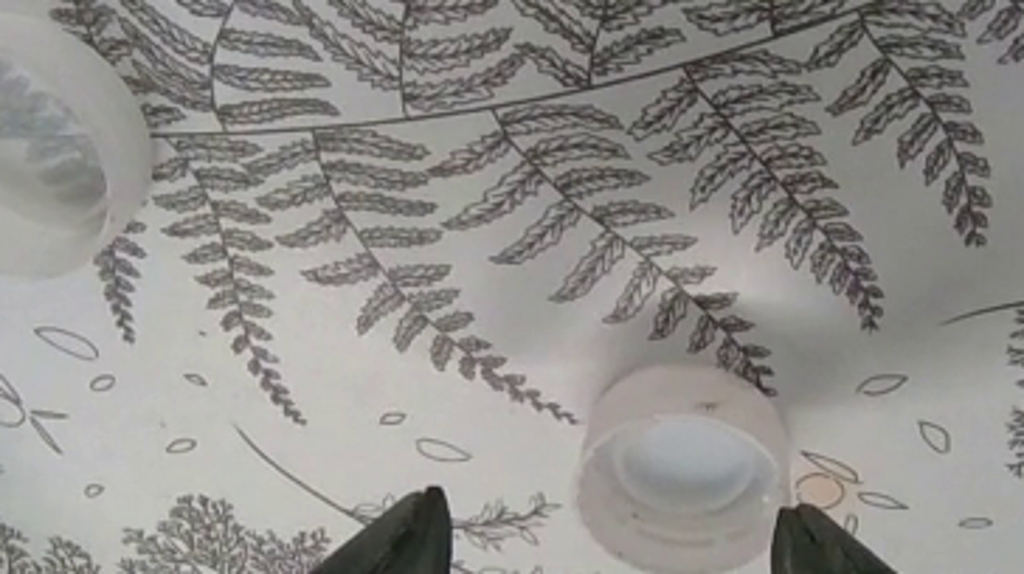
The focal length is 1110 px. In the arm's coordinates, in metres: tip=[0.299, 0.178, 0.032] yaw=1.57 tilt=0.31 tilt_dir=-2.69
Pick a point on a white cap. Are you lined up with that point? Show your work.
White cap: pixel (682, 462)
Where the gripper would land: (625, 449)
Error right in the image ≈ 0.009 m
Error up in the image ≈ -0.002 m
Image right, in the arm's axes = (cos(yaw), sin(yaw)) = (cos(1.57), sin(1.57)) = (0.001, 1.000)
Image up, in the arm's axes = (-sin(yaw), cos(yaw)) = (-1.000, 0.001)
Move = error right × image right + error up × image up = 0.009 × (0.001, 1.000) + (-0.002) × (-1.000, 0.001) = (0.002, 0.009) m
Goal = tip + move = (0.299, 0.178) + (0.002, 0.009) = (0.301, 0.187) m
Distance to move = √(0.002² + 0.009²) = 0.009 m
Lined up (within 0.02 m)? 0.009 < 0.02, so yes
